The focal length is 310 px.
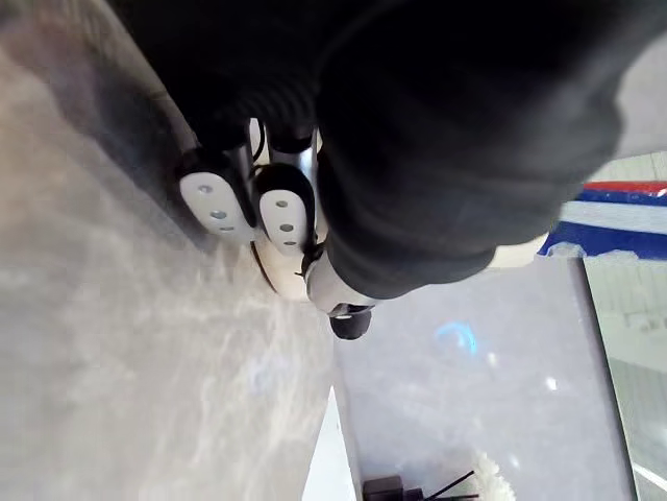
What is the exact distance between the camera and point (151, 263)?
8.4 cm

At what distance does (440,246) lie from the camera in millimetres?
76

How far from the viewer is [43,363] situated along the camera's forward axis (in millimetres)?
54

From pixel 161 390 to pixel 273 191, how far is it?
0.061 metres

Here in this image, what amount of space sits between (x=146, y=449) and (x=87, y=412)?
0.019m

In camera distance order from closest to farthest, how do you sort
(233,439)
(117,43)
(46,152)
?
(46,152), (117,43), (233,439)

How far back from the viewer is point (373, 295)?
10.6 cm

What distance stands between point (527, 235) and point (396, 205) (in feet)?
0.099

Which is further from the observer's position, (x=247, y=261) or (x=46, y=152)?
(x=247, y=261)

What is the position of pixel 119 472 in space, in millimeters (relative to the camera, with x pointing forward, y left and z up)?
(66, 46, -43)

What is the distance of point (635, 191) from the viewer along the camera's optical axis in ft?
0.505

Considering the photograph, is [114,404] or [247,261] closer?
[114,404]

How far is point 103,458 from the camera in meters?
0.063

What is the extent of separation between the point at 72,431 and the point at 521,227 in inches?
3.79

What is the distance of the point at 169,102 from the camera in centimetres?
10.3

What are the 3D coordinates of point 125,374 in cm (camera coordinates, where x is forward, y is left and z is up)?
(7.1, 4.8, -2.4)

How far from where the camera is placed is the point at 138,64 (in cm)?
9.2

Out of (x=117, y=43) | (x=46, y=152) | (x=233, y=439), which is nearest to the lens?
(x=46, y=152)

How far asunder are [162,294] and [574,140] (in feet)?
0.320

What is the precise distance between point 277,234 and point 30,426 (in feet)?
0.257

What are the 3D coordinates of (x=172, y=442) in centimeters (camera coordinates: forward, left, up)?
(8.2, 4.3, -4.6)

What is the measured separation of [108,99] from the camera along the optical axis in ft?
0.258

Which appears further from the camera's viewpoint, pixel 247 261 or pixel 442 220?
pixel 247 261
